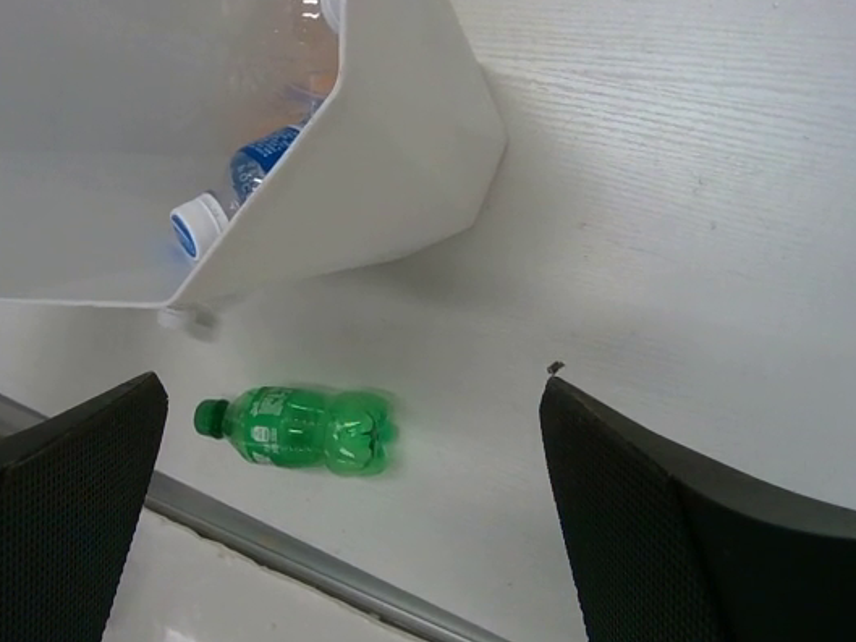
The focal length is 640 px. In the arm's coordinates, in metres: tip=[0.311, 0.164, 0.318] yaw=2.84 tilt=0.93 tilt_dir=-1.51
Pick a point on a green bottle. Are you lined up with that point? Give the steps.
Green bottle: at (277, 426)
Where the gripper would land if lowered vertically: (562, 326)
Offset right in the image ≈ -0.189 m
Offset up in the image ≈ -0.075 m
Image right, in the arm's axes = (cos(yaw), sin(yaw)) = (cos(2.84), sin(2.84)) = (-0.955, 0.297)
Image up, in the arm's axes = (-sin(yaw), cos(yaw)) = (-0.297, -0.955)
Move = offset right × image right + offset up × image up = -0.189 × (-0.955, 0.297) + (-0.075) × (-0.297, -0.955) = (0.203, 0.015) m
Goal = tip + move = (0.311, 0.164) + (0.203, 0.015) = (0.514, 0.179) m
Length of the move = √(0.203² + 0.015²) = 0.204 m
Lined up (within 0.02 m)? 0.204 ≥ 0.02, so no
